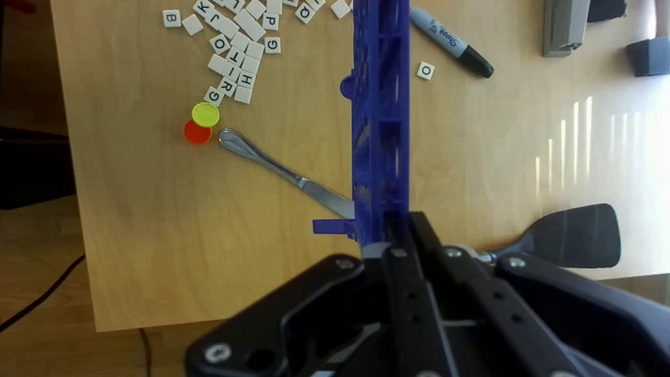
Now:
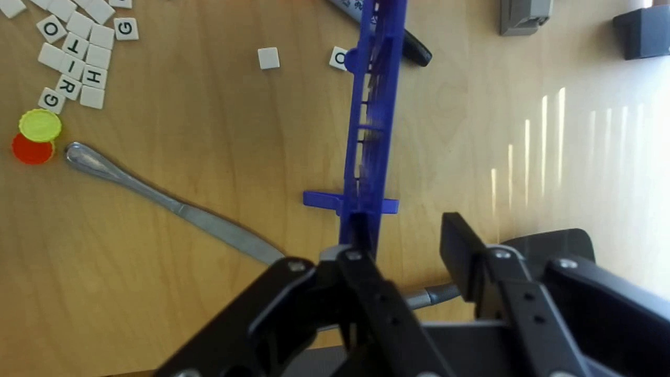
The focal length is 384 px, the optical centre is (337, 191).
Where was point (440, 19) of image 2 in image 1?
[499, 43]
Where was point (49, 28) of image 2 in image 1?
[218, 43]
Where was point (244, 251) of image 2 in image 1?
[346, 217]
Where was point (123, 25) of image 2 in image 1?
[271, 42]
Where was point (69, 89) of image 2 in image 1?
[227, 88]
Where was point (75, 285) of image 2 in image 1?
[215, 241]
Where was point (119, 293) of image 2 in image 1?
[247, 249]
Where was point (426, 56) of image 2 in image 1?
[490, 70]
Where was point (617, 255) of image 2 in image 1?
[634, 231]
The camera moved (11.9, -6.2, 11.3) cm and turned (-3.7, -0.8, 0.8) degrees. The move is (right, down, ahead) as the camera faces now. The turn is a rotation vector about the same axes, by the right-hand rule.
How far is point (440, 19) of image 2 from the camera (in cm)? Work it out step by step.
In image 1: (499, 43)
Lens distortion: small
Without the rotation = (499, 43) rotated by (3.7, 0.8, -0.8) degrees = (508, 10)
Parallax in x = 508 − 440 = 68 px
Pixels from centre = 508 − 337 = 171 px
Depth = (focal length × move right − pixels from centre × move ahead) / parallax = (384 × 11.9 − 171 × 11.3) / 68 = (4569.6 − 1932.3) / 68 = 2637.3 / 68 = 38.8 cm
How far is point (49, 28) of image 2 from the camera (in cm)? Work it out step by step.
In image 1: (218, 43)
Lens distortion: small
Without the rotation = (218, 43) rotated by (3.7, 0.8, -0.8) degrees = (218, 16)
Parallax in x = 218 − 49 = 169 px
Pixels from centre = 218 − 337 = -119 px
Depth = (focal length × move right − pixels from centre × move ahead) / parallax = (384 × 11.9 − (-119) × 11.3) / 169 = (4569.6 − (-1344.7)) / 169 = 5914.3 / 169 = 35.0 cm
